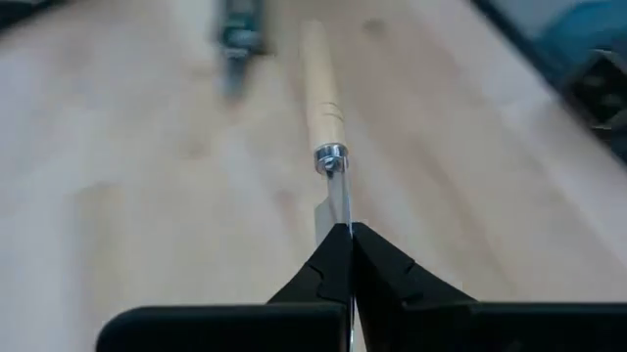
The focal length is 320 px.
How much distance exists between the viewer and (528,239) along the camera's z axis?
0.209 meters

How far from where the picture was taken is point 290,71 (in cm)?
30.1

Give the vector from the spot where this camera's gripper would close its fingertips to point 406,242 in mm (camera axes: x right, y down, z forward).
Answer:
(53, 26, 113)

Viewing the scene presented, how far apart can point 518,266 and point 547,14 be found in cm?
22.4

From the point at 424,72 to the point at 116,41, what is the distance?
347 mm

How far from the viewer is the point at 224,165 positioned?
0.901 ft

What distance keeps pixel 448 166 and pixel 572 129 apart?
0.308 feet

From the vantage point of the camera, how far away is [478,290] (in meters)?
0.203

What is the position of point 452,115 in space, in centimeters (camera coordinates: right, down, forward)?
(10.9, -5.1, 25.3)

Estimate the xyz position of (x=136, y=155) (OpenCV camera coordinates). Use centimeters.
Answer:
(-16.9, -2.2, 29.7)

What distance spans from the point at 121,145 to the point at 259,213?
164mm

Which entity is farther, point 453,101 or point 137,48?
point 137,48

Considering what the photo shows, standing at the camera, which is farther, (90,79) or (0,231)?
(90,79)

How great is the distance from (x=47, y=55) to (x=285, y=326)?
50.1 centimetres

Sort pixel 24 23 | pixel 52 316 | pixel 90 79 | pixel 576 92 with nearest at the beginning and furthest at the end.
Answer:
pixel 576 92
pixel 52 316
pixel 90 79
pixel 24 23

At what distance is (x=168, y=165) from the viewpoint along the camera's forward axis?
0.937 ft

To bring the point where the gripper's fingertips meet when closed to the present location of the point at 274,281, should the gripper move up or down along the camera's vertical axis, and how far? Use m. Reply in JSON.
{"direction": "down", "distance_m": 0.055}

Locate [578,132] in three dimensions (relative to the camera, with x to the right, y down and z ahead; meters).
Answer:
(0.192, -0.034, 0.229)

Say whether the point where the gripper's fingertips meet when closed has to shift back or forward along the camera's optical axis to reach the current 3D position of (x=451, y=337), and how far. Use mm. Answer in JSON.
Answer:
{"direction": "back", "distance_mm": 69}

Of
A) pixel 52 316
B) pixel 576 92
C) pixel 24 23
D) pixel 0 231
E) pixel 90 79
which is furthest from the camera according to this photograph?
pixel 24 23

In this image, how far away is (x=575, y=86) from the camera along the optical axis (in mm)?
217

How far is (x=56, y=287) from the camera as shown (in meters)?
0.261

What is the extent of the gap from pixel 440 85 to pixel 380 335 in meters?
0.242

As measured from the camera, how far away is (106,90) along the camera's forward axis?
1.109 ft

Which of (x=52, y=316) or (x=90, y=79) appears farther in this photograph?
(x=90, y=79)

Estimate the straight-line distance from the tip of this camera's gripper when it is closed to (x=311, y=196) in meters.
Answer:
0.141

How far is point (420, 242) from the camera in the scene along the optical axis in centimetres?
22.1
